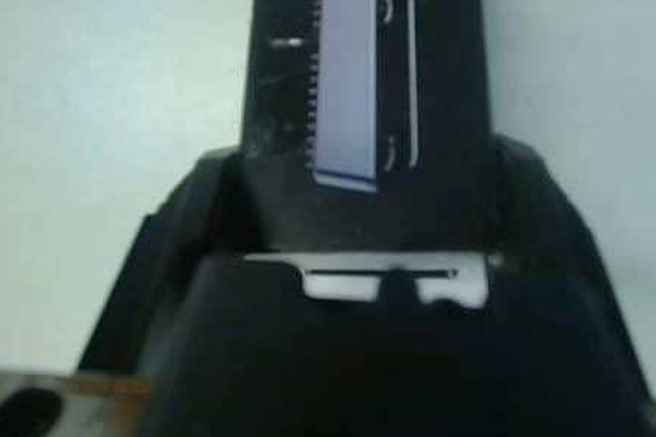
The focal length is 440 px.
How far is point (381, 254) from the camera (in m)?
0.093
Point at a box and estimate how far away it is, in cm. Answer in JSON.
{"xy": [366, 147], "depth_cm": 9.9}
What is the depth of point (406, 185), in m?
0.097
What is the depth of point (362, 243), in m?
0.094
